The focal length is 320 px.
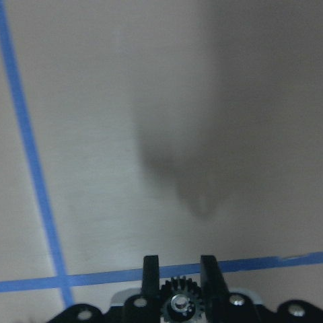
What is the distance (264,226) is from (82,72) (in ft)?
0.598

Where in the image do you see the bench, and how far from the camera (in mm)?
[174, 122], 235 mm

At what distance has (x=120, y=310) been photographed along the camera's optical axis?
0.373ft

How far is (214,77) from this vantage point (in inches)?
8.91

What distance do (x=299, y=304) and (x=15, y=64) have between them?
23.2cm

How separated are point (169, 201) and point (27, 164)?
0.116 metres

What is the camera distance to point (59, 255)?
0.863 ft

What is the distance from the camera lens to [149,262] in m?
0.147

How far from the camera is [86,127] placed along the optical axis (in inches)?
9.39

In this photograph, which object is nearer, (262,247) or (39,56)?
(39,56)

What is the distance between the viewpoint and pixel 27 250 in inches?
10.36

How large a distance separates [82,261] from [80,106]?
0.421 feet

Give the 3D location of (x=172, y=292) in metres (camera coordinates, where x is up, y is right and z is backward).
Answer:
(-0.061, 0.005, -0.147)

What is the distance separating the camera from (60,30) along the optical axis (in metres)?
0.225

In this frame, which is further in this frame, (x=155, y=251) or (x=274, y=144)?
(x=155, y=251)

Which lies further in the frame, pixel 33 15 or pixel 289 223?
pixel 289 223

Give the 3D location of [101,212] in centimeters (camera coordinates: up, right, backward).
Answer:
(-4.1, -4.8, -25.3)

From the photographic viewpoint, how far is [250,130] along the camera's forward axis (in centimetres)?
23.3
